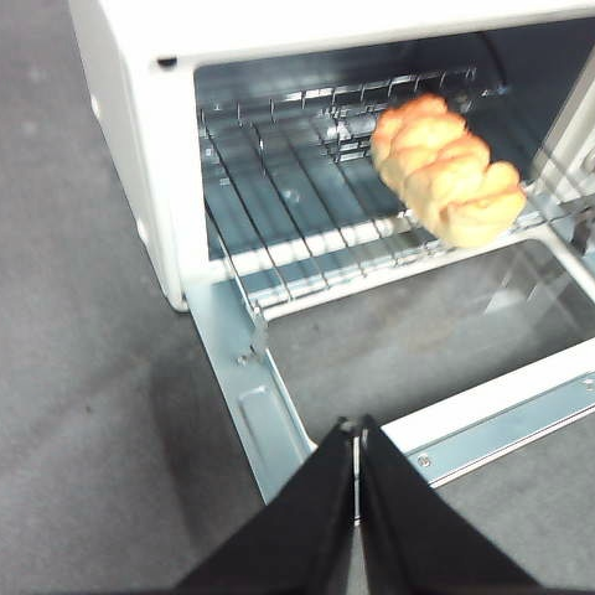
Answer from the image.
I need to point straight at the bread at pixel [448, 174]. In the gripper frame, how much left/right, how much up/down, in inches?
2 inches to the right / 1 inch up
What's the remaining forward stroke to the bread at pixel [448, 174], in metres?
about 0.23 metres
